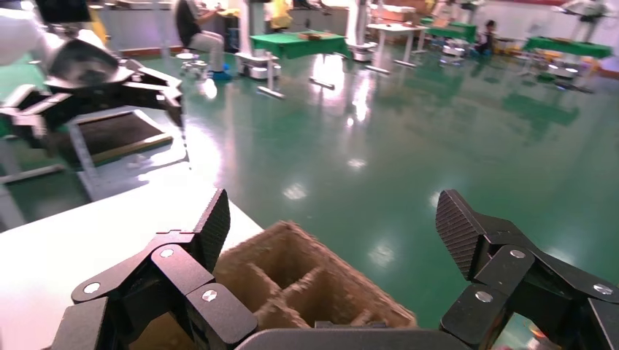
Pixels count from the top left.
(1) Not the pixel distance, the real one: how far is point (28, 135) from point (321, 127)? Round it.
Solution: Approximately 3.2 m.
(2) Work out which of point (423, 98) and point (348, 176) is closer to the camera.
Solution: Point (348, 176).
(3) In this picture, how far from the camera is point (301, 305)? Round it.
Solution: Approximately 0.5 m.
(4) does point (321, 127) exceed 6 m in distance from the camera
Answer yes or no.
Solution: No.
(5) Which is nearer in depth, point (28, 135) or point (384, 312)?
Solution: Point (28, 135).
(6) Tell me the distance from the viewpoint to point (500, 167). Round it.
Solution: Approximately 2.8 m.
